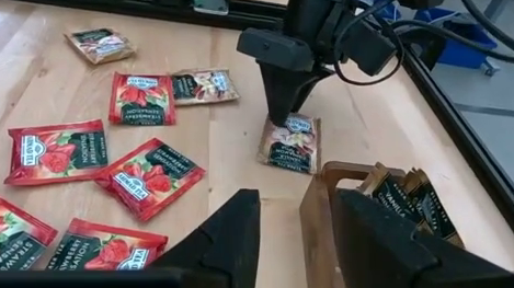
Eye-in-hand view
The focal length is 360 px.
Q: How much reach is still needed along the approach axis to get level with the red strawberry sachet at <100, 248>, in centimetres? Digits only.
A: 11
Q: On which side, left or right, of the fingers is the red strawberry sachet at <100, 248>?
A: left
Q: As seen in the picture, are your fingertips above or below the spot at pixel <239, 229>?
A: above
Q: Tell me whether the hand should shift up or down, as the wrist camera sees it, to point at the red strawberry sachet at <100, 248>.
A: down
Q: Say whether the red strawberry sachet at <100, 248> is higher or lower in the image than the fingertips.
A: lower
